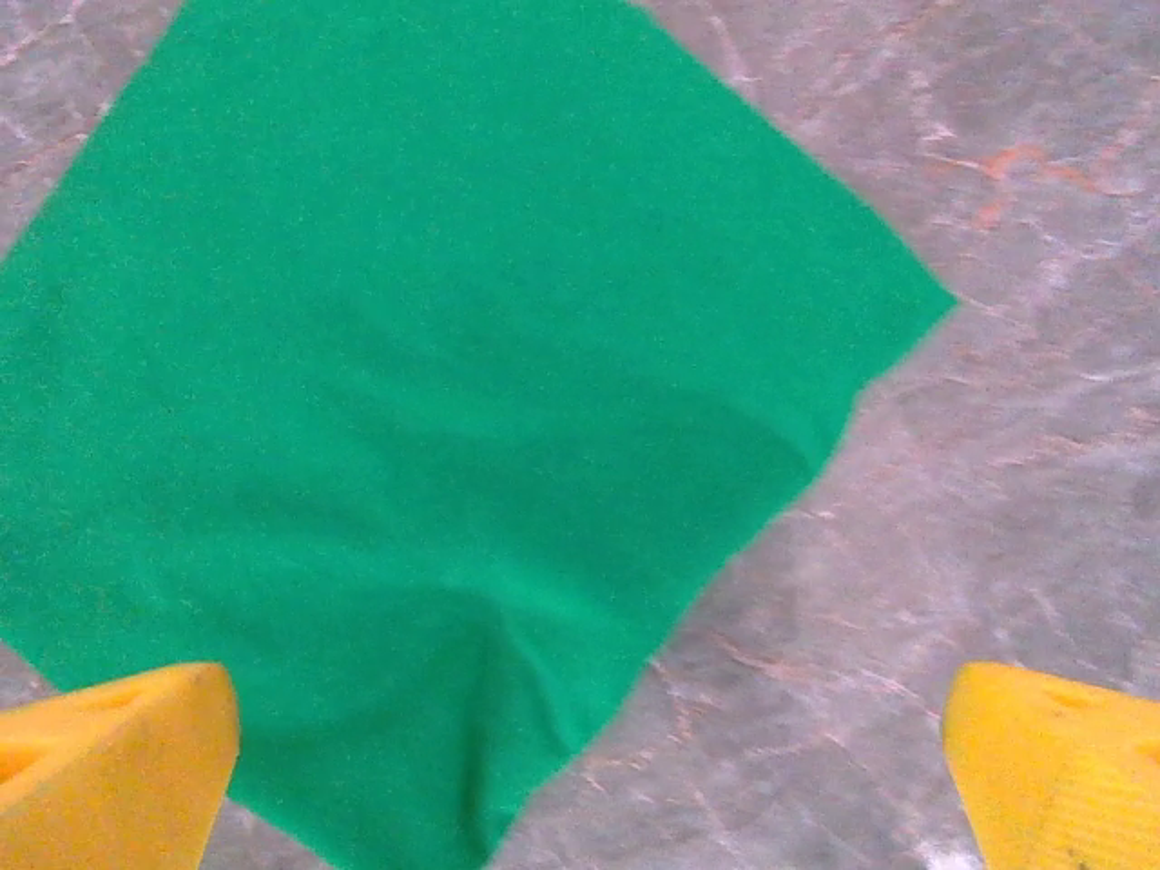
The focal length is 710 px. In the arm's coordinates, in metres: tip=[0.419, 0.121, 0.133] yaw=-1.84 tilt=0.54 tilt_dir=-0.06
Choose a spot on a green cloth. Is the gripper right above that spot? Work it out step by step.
Green cloth: at (432, 327)
Spot straight below the gripper: (638, 579)
Gap right in the picture ≈ -0.062 m
Gap up in the picture ≈ 0.076 m
Picture right, in the arm's axes = (cos(yaw), sin(yaw)) = (cos(-1.84), sin(-1.84)) = (-0.266, -0.964)
Picture up, in the arm's axes = (-sin(yaw), cos(yaw)) = (0.964, -0.266)
Move = gap right · picture right + gap up · picture up = -0.062 · (-0.266, -0.964) + 0.076 · (0.964, -0.266) = (0.090, 0.040) m
Goal = tip + move = (0.419, 0.121) + (0.090, 0.040) = (0.509, 0.161) m
Length of the move = √(0.090² + 0.040²) = 0.098 m
Lined up (within 0.02 m)? 0.098 ≥ 0.02, so no
